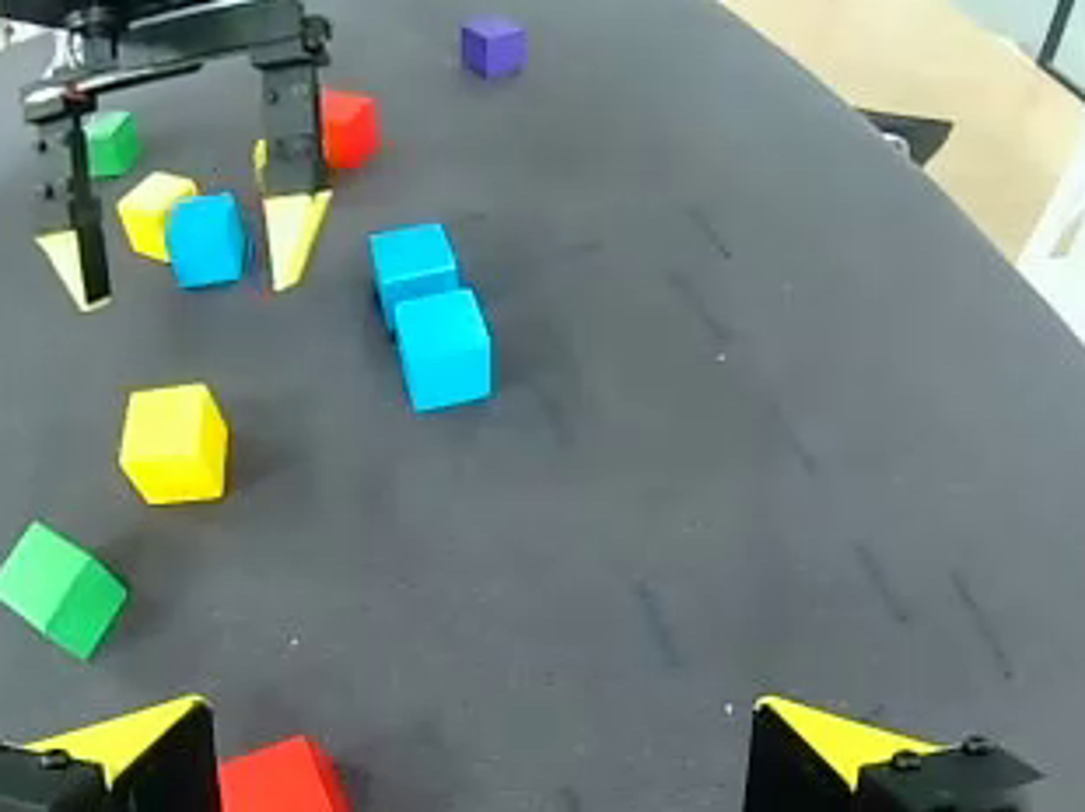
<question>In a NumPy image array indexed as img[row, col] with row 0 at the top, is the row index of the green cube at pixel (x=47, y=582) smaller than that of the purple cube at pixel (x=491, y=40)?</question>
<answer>no</answer>
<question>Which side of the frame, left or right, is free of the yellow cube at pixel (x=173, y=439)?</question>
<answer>right</answer>
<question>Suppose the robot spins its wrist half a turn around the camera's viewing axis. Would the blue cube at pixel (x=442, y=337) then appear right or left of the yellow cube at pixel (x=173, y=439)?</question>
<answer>left</answer>
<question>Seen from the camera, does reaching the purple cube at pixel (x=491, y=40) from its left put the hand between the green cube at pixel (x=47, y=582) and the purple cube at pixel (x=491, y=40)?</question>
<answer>yes</answer>
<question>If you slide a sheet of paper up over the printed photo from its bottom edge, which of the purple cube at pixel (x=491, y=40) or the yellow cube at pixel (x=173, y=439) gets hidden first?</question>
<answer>the yellow cube</answer>
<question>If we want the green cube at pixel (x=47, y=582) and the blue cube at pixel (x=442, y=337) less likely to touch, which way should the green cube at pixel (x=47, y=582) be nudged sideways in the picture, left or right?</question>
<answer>left</answer>
